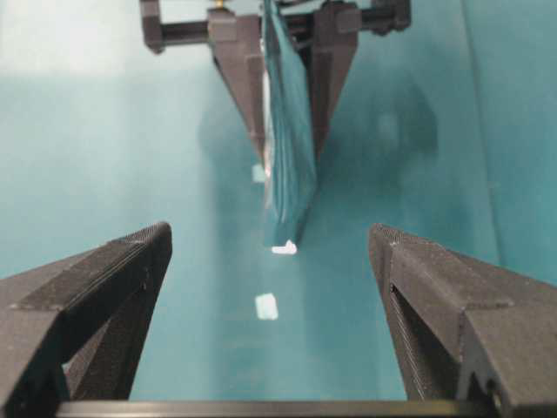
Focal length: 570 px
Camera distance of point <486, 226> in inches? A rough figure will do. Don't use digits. fifteen inches
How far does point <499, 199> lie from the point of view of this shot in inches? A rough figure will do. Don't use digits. fifteen inches
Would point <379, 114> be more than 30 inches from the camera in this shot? no
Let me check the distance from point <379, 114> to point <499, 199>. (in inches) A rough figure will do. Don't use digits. four inches
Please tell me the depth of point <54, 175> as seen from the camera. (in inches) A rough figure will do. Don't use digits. fifteen inches
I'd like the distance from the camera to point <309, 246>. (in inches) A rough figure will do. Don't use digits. fifteen inches
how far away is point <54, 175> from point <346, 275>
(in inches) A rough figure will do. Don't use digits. eight inches
